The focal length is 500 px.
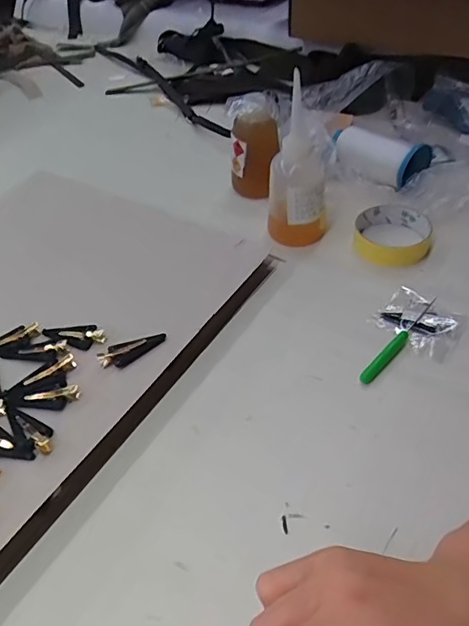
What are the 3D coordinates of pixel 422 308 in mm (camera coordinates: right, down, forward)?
(180, -4, 477)

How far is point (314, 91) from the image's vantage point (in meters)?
0.758

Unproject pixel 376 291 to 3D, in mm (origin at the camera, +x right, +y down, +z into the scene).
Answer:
(143, -22, 502)

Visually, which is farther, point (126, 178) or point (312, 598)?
point (126, 178)

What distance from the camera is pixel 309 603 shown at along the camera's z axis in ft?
0.743

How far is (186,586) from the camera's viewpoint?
320 millimetres

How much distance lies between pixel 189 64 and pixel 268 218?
0.475 meters

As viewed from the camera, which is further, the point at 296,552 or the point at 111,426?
the point at 111,426

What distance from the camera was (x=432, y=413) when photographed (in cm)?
40.7

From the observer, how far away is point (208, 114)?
806 mm

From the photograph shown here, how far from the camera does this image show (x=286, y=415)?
0.412 meters

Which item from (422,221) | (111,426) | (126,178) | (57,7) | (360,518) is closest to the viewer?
(360,518)

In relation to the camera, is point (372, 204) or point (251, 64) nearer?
point (372, 204)

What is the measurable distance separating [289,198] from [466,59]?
0.463 meters

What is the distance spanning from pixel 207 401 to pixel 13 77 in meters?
0.828

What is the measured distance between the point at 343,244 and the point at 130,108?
0.484m

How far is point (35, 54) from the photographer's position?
1.035m

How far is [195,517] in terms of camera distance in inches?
13.79

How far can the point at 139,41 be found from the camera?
98.4 cm

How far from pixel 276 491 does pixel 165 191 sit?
475 millimetres

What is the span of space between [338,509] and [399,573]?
4.26 inches

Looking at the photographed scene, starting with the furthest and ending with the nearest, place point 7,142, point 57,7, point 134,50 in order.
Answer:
point 57,7
point 134,50
point 7,142

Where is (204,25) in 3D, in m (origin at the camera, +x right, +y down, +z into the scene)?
(-0.053, -0.511, 0.884)
